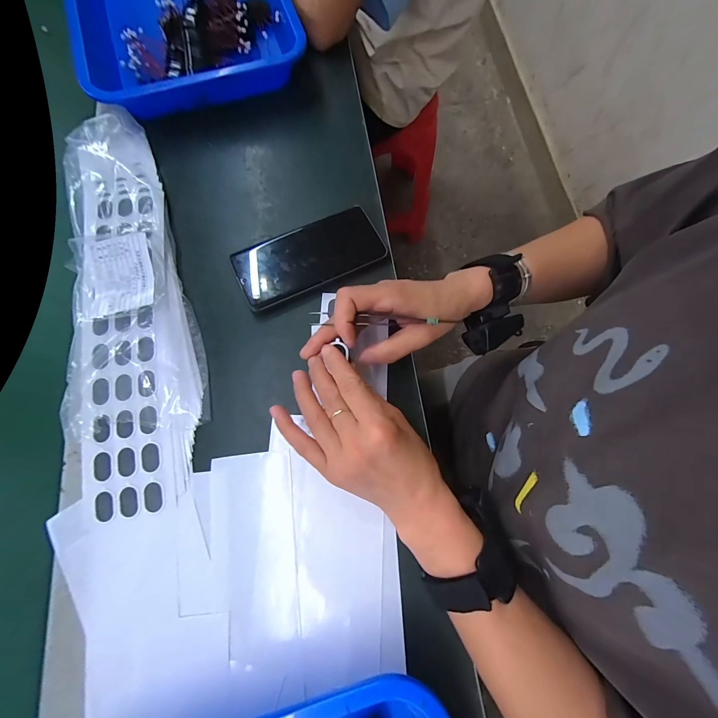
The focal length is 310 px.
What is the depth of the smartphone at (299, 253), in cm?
33.7
